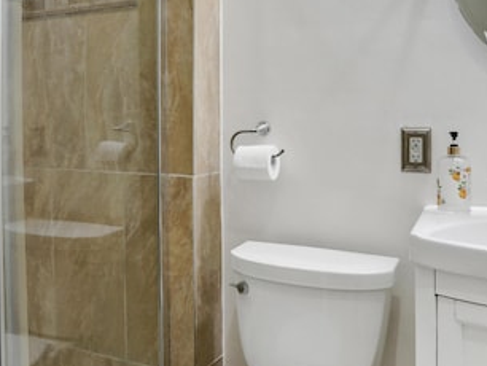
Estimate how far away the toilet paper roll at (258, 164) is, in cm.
145.3
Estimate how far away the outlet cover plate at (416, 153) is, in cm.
139.6
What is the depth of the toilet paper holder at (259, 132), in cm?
156.6
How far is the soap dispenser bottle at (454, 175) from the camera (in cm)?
131.2
